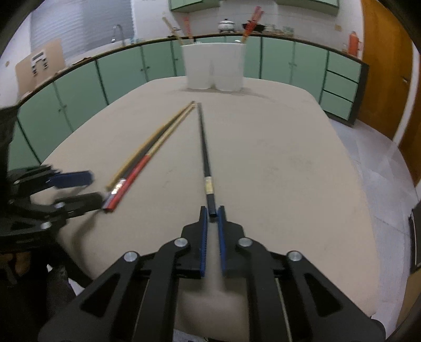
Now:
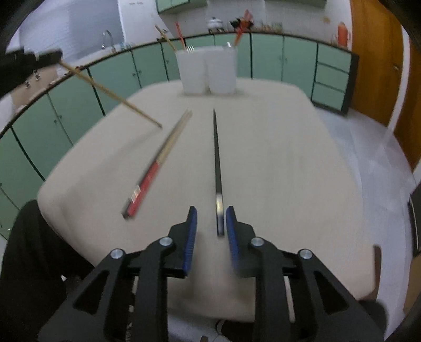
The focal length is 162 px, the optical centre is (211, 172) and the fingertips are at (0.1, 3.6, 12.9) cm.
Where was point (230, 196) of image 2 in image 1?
[225, 195]
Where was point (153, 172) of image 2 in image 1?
[141, 165]
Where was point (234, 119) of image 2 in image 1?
[237, 114]
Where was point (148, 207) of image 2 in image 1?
[131, 202]
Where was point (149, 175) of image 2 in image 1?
[137, 167]
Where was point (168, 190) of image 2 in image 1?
[154, 185]
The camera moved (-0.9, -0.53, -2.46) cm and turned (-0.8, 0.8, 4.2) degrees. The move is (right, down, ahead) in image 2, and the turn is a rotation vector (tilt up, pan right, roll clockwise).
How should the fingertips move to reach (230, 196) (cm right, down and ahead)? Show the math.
Match in image 1: (225, 195)
Lens distortion: small
Without the rotation = (225, 195) rotated by (0.8, -0.8, -4.2) degrees = (224, 192)
Shift in x = 224 - 230 = -6 px, too small to triangulate
Depth: about 16.8 cm
Right of the camera = (x - centre x) * depth / focal length = (230 - 211) * 16.8 / 162 = 2.0 cm
Down from the camera = (y - centre y) * depth / focal length = (196 - 172) * 16.8 / 162 = 2.5 cm
From the fingertips = (right, down, depth) - fingertips = (2.0, 2.5, 16.8) - (0.1, 3.6, 12.9) = (1.9, -1.1, 3.9) cm
Between the fingers? no
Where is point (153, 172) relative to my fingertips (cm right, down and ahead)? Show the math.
Match in image 1: (141, 165)
Lens distortion: too large to triangulate
Depth: about 20.0 cm
Right of the camera: about -7.5 cm
Down from the camera: about 0.0 cm
From the fingertips = (right, down, depth) - fingertips = (-7.5, 0.0, 20.0) - (0.1, 3.6, 12.9) = (-7.6, -3.6, 7.1) cm
Between the fingers? no
